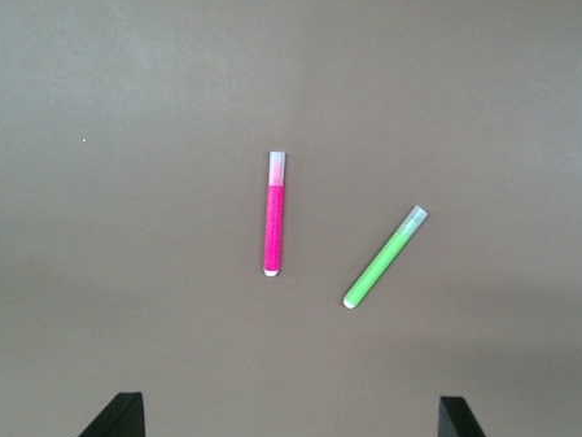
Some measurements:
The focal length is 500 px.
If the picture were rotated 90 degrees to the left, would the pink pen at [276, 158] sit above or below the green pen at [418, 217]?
below

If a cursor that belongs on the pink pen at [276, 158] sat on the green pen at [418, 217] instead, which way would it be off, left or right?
right

